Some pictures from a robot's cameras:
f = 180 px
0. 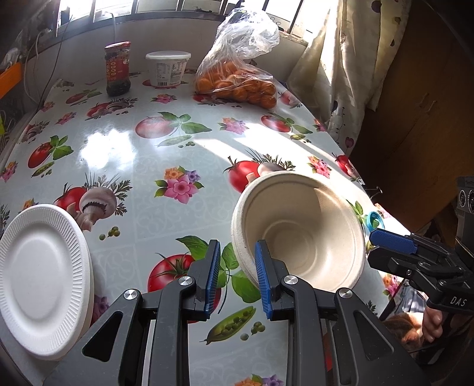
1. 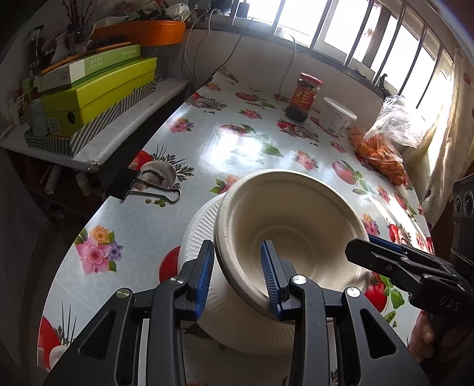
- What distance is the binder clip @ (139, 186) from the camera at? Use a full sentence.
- Seen from the camera, the binder clip @ (139, 186) lies at a depth of 20.7 cm.
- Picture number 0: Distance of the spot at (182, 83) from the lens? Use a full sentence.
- The camera sees the spot at (182, 83) at a depth of 41.0 cm.
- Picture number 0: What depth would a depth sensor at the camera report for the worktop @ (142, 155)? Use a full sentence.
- The worktop @ (142, 155) has a depth from the camera of 23.0 cm.
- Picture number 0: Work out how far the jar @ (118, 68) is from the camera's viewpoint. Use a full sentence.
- Measured from the camera, the jar @ (118, 68) is 26.7 cm away.
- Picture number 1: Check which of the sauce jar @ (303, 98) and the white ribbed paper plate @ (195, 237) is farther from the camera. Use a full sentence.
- From the camera's viewpoint, the farther of the sauce jar @ (303, 98) and the white ribbed paper plate @ (195, 237) is the sauce jar.
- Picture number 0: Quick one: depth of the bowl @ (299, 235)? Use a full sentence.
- The bowl @ (299, 235) is at a depth of 18.8 cm.
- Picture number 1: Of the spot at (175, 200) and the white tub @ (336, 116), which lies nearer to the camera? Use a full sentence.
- In the comparison between the spot at (175, 200) and the white tub @ (336, 116), the closer to the camera is the spot at (175, 200).
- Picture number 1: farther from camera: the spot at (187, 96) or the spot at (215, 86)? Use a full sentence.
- Between the spot at (187, 96) and the spot at (215, 86), the greater distance from the camera belongs to the spot at (187, 96).
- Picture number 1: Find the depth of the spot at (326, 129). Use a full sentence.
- From the lens, the spot at (326, 129) is about 47.1 cm away.
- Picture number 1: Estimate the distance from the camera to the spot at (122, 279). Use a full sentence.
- The distance from the camera to the spot at (122, 279) is 13.6 cm.
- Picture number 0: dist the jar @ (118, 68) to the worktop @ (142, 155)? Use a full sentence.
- Taking depth into account, the jar @ (118, 68) and the worktop @ (142, 155) are 27.2 cm apart.
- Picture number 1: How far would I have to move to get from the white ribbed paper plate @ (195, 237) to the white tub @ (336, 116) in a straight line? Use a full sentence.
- The real-world distance between the white ribbed paper plate @ (195, 237) and the white tub @ (336, 116) is approximately 50.2 cm.
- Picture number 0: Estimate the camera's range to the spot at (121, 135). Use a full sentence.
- The distance between the lens and the spot at (121, 135) is 24.3 cm.
